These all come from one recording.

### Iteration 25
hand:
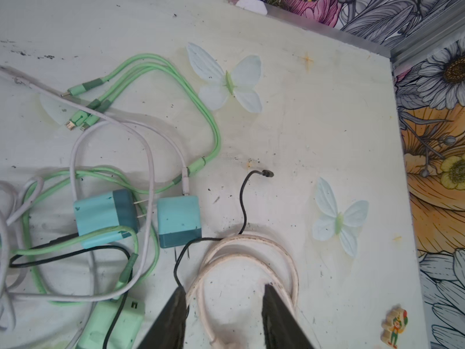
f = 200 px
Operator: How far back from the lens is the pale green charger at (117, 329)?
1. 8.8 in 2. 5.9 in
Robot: 2
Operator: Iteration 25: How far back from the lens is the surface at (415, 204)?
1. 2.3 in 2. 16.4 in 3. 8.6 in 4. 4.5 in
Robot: 2

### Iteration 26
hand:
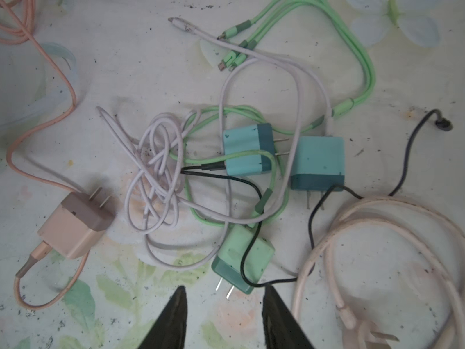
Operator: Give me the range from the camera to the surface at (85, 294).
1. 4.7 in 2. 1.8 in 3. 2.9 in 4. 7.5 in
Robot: 4
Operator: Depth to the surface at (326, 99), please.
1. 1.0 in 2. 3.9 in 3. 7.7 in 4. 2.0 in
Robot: 3
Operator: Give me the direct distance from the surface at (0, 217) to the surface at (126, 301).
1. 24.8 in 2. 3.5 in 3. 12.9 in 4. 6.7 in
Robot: 4
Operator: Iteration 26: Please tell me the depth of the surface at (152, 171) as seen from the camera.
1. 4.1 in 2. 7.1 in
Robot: 2
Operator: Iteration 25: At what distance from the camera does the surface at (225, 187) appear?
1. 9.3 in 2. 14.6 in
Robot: 1

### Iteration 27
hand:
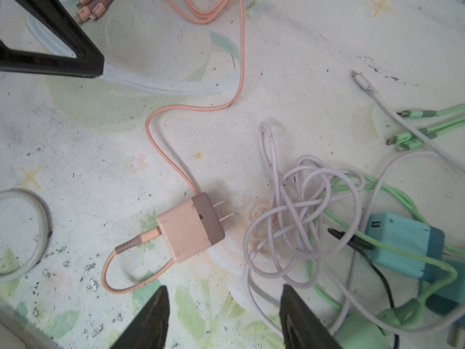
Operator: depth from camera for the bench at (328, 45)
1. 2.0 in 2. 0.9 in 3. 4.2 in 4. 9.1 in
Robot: 4

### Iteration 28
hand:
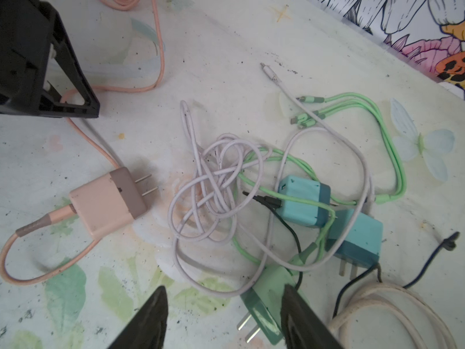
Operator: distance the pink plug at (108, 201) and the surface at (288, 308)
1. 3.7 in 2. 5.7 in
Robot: 2
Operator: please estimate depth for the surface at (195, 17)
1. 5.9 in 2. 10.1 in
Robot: 2
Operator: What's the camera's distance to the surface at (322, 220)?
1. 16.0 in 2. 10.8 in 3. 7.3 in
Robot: 3
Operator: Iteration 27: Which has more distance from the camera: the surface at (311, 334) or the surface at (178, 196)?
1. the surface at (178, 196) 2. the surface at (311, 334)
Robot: 1
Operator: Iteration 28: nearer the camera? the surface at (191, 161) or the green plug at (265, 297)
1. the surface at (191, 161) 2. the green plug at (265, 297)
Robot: 2
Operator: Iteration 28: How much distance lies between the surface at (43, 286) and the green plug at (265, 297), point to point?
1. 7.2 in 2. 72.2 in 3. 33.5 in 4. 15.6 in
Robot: 1
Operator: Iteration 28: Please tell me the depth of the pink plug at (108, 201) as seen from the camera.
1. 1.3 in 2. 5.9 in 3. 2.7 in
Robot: 2
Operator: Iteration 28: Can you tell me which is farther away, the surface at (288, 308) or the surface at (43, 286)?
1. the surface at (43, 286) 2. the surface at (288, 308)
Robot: 1
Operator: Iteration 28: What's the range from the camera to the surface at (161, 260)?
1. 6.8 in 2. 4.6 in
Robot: 1
